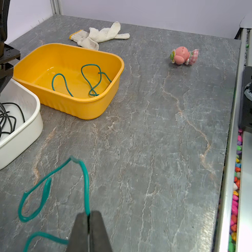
Between the bare counter near (142, 146) and the spot at (104, 212), what's closest to the camera? Tell me briefly.
The spot at (104, 212) is the nearer one.
camera distance: the spot at (106, 248) less than the white tub near (6, 156)?
yes
The spot at (18, 244) further away than the yellow tub near (75, 106)?
no
From where the camera stands, is the spot at (51, 171) or the spot at (130, 245) closer? Tell me briefly.
the spot at (130, 245)
Tell me how far into the scene the spot at (244, 23) sits, measured from the camera. Round it. Tell me briefly.
Estimated at 25in.
Distance from the white tub near (6, 156) to the yellow tub near (75, 106)? Round it. Tell me briefly.
Roughly 6in in a straight line.
Estimate the distance between the camera and the spot at (154, 174). Round it. Tell me briefly.
Maybe 12in.
